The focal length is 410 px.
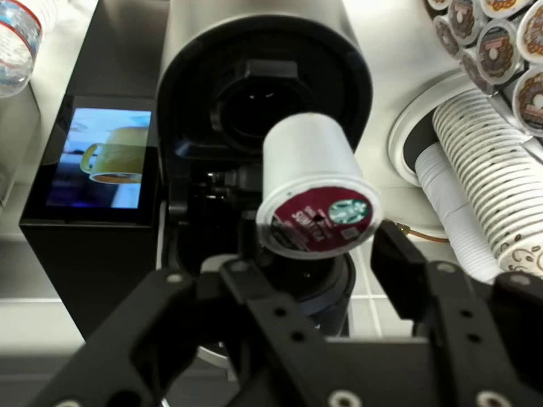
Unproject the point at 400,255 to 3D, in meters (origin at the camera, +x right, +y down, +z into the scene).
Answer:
(0.043, 0.017, 0.143)

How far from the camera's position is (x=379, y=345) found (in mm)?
97

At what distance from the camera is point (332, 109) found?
0.24 meters

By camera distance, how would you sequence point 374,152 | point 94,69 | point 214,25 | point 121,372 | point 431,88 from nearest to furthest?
point 121,372 → point 214,25 → point 94,69 → point 431,88 → point 374,152

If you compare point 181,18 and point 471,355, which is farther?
point 181,18

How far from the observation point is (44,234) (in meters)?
0.24

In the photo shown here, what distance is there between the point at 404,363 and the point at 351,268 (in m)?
0.14

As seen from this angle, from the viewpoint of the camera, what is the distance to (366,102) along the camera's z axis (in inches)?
9.08

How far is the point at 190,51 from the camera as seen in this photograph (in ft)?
0.64

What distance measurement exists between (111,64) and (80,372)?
0.31 meters

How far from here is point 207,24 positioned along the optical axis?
19.1 centimetres

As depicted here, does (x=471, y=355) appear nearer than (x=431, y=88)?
Yes

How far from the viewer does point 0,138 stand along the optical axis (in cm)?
45.0

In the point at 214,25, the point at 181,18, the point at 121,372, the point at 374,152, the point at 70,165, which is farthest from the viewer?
the point at 374,152

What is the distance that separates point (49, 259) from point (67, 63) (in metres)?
0.33

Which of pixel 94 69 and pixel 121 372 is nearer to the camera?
pixel 121 372

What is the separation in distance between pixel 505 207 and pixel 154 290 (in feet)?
1.55

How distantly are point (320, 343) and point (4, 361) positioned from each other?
631 millimetres

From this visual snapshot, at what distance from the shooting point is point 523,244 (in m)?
0.45

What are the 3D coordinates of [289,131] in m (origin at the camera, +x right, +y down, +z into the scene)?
(0.007, -0.031, 0.177)

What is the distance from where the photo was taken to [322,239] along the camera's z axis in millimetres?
169

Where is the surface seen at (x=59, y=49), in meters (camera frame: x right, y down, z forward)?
(-0.255, -0.186, 0.483)

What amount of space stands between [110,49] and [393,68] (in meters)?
0.37
